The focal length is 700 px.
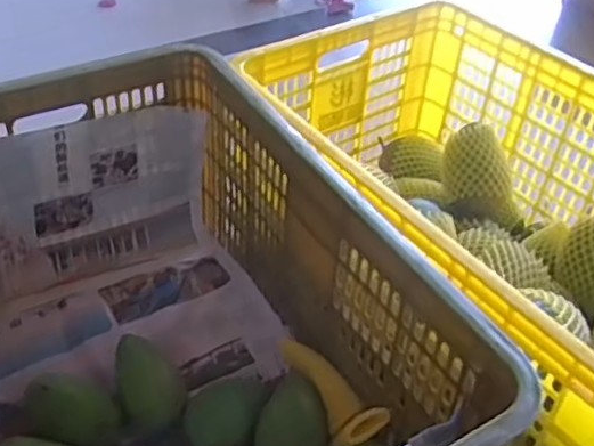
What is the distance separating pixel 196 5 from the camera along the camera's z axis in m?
1.630

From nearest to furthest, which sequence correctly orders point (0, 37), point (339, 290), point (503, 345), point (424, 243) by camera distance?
point (503, 345) < point (424, 243) < point (339, 290) < point (0, 37)

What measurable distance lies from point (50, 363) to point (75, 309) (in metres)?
0.077

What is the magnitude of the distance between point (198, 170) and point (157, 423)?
1.142 feet

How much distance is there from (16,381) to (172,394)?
0.662 ft

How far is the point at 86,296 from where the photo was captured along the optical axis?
0.910 metres

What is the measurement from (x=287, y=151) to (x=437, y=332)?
0.789 ft

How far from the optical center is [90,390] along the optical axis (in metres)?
0.740

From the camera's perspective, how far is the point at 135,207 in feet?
3.112

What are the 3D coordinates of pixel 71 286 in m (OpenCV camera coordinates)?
(-0.303, 0.084, 0.948)

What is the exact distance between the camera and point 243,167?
840mm

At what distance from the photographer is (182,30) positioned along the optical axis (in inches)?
61.82

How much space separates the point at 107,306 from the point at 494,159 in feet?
1.767

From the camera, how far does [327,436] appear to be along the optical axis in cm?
74.9

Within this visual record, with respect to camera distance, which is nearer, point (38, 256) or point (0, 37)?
point (38, 256)

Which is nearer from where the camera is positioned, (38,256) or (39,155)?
(39,155)

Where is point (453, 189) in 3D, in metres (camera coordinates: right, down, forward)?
(0.215, -0.046, 0.958)

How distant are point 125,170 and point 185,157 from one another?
0.260ft

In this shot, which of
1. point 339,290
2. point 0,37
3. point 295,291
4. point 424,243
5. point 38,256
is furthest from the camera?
point 0,37

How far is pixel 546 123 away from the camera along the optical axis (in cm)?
94.5

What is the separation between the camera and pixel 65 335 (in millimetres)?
866

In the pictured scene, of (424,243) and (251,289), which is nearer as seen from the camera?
(424,243)

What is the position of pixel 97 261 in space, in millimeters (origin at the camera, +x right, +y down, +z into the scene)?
(-270, 51, 953)
